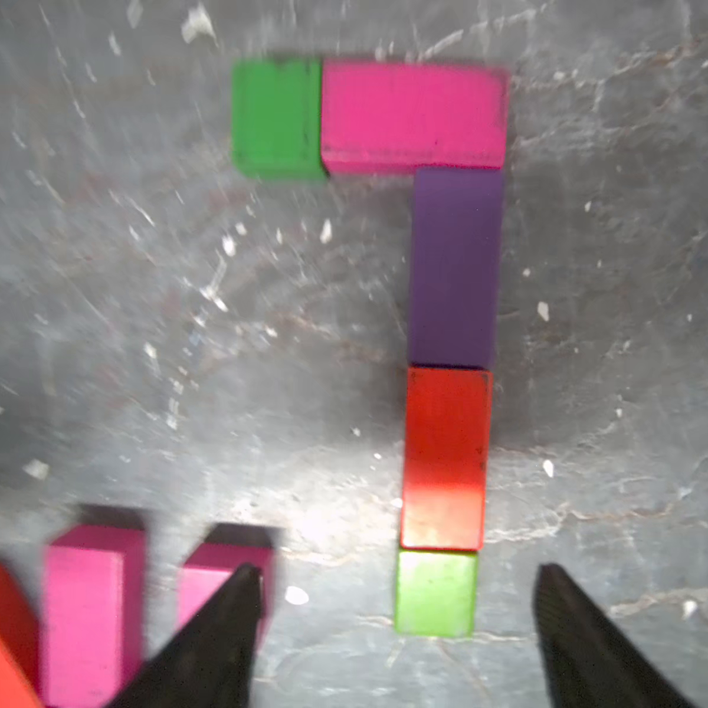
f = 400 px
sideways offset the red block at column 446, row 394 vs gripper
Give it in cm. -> 1.3 cm to the right
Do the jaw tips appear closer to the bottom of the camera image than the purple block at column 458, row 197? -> yes
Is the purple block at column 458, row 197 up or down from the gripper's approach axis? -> up
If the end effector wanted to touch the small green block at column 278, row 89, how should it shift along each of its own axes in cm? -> 4.2 cm to the left; 10.2 cm up; 8.7 cm forward
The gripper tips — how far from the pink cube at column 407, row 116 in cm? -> 12.7 cm
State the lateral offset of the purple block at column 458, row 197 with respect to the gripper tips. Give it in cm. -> 1.6 cm to the right
